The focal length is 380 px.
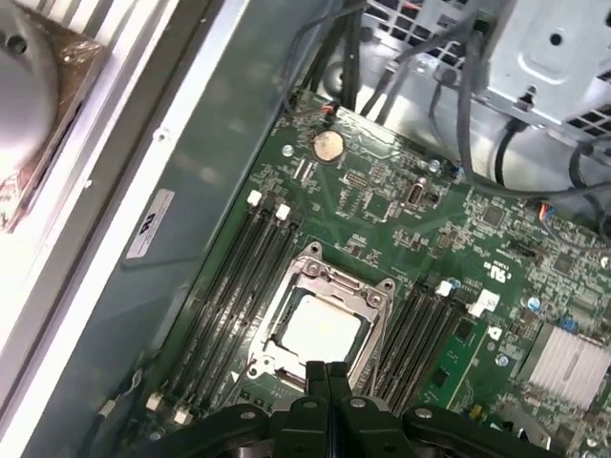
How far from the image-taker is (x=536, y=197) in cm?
25.0

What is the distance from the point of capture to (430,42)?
0.815 feet

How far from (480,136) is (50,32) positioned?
1.066ft

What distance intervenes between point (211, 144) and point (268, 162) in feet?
0.299

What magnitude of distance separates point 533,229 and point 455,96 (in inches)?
4.28

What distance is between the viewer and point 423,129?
0.897ft

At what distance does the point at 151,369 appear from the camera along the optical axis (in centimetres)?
25.6

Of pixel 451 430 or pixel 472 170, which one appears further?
pixel 472 170

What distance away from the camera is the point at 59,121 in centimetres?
27.7

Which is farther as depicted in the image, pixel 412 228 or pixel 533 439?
pixel 412 228

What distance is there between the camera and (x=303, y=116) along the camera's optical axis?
0.853ft

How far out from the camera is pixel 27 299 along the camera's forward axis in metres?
0.110

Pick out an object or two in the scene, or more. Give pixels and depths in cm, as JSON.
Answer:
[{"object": "green motherboard", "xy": [382, 200], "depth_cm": 25.9}, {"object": "cpu cover", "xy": [339, 277], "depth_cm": 25.2}]

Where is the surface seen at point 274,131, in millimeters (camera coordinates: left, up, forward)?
(20, 70, 261)

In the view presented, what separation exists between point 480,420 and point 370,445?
19.0 centimetres

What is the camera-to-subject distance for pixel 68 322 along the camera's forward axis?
11.0cm

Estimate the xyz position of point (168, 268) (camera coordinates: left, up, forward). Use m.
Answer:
(0.070, -0.018, 0.198)

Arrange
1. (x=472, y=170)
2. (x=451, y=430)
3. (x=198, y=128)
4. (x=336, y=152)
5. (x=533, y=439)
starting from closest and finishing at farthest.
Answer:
(x=451, y=430)
(x=198, y=128)
(x=533, y=439)
(x=472, y=170)
(x=336, y=152)
